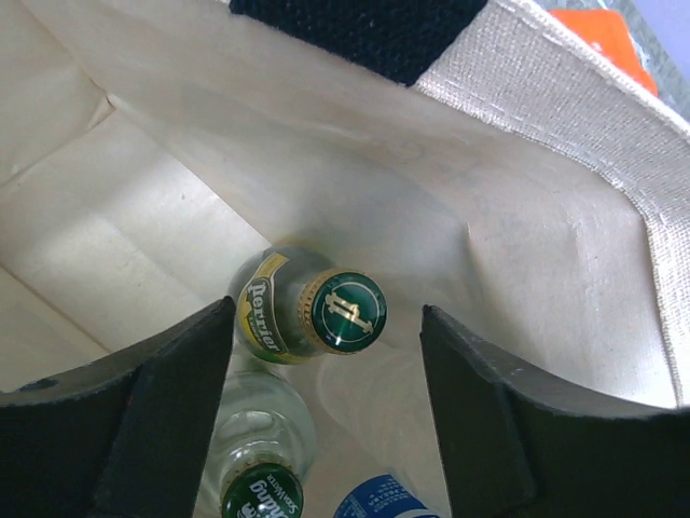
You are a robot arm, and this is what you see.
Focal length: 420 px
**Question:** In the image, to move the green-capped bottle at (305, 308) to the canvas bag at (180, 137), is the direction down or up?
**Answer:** Up.

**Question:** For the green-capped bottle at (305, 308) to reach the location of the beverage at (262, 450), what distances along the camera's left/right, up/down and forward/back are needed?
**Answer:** 17 mm to the left, 53 mm down, 18 mm forward.

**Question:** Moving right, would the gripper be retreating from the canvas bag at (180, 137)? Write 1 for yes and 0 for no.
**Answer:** 1

